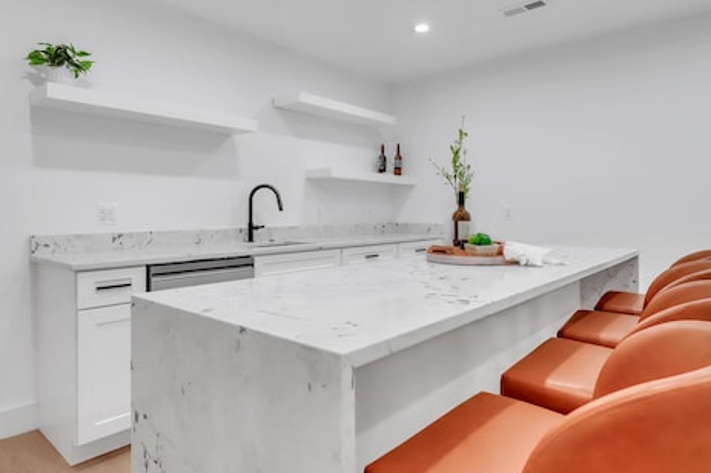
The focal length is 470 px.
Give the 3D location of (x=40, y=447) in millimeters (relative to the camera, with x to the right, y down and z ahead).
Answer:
(-1544, 1030, 2353)

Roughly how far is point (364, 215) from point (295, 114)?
128cm

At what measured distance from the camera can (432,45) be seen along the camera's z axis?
12.5 ft

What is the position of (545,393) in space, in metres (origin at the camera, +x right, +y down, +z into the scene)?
(0.51, 0.42, 1.28)

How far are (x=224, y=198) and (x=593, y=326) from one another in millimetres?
2537

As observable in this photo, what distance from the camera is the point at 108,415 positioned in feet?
7.38

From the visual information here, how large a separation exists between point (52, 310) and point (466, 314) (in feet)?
7.19

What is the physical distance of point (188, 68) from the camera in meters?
3.18

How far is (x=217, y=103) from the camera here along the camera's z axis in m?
3.36

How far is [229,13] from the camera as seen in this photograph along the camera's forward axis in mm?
3145

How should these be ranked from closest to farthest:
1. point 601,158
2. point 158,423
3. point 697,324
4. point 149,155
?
1. point 697,324
2. point 158,423
3. point 149,155
4. point 601,158

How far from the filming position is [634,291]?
2.87m

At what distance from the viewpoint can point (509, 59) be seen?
13.5 ft

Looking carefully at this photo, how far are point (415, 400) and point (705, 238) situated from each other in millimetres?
3115

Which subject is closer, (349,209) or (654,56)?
(654,56)

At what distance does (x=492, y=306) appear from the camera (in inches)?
43.3

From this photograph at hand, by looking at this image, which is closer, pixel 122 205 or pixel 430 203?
pixel 122 205

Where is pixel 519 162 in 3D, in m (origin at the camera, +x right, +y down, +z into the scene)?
(1.45, -0.66, 4.11)

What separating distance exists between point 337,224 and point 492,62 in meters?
2.07

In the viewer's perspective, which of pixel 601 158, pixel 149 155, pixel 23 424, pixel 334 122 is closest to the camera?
pixel 23 424

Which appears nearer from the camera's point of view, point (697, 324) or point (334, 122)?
point (697, 324)

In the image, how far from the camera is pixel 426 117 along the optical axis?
473 centimetres

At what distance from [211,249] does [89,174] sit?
827 millimetres
